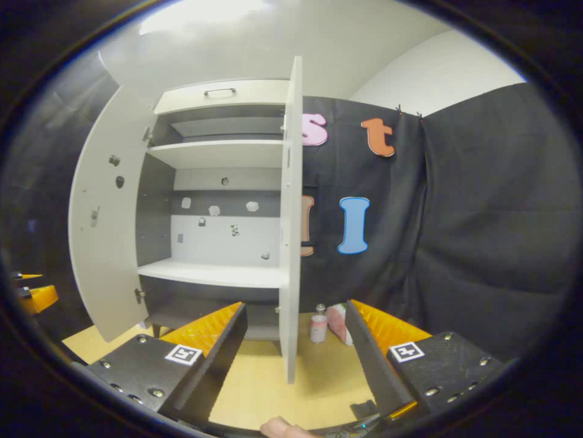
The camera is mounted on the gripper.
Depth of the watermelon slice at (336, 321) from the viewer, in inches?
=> About 26.9 in.
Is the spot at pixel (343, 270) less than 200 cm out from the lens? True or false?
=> True.
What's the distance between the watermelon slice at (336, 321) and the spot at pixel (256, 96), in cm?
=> About 100.1 cm.
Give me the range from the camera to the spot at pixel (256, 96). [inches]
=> About 20.6 in.
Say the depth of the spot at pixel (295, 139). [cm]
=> About 26.6 cm.
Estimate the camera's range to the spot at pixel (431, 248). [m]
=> About 0.823 m.
